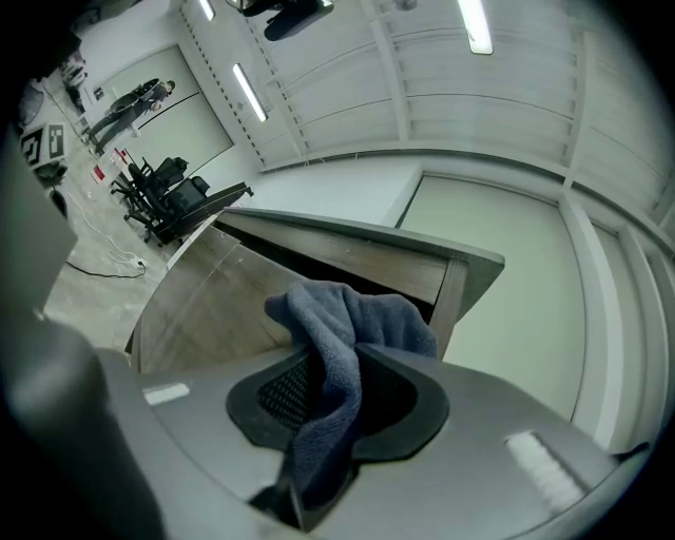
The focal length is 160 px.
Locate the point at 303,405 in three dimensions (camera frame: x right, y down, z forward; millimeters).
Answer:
(-26, 88, 82)

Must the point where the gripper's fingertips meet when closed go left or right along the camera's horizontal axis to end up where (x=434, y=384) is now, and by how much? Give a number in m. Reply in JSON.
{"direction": "right", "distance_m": 0.048}

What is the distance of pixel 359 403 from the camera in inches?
3.40

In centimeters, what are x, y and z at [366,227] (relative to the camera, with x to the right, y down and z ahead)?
(2.8, -4.9, 18.0)

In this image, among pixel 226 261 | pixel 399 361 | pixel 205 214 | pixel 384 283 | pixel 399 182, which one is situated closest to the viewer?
pixel 399 361

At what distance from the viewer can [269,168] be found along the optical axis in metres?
3.035

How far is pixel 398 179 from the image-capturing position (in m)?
1.276

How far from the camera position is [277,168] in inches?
114.89

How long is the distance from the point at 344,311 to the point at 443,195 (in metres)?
1.615

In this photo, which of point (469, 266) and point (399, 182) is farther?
point (399, 182)

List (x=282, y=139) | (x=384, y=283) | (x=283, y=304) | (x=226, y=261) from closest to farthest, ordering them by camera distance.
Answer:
(x=283, y=304) → (x=384, y=283) → (x=226, y=261) → (x=282, y=139)

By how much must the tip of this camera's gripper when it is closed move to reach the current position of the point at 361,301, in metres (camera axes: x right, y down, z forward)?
(0.020, -0.031, 0.001)

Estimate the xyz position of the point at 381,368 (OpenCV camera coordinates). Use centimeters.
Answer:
(2.1, 5.6, 7.9)

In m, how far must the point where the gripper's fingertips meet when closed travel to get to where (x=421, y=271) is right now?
0.097

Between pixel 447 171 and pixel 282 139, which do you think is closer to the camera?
pixel 447 171

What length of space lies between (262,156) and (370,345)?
443.6 centimetres

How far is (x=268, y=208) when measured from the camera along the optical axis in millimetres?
1759

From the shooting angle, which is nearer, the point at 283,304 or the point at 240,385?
the point at 240,385

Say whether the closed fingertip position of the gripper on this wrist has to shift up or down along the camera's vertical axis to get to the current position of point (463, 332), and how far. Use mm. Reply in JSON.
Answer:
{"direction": "down", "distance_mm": 268}

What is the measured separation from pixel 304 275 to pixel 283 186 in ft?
7.996

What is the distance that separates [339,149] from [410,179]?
50.61 inches

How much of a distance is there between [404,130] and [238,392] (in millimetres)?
2103

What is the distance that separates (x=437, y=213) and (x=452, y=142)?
86.8 cm

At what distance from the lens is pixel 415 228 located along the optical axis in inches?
44.86

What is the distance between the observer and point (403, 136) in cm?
137.1

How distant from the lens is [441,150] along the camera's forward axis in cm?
128.7

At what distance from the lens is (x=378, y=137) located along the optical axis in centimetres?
166.4
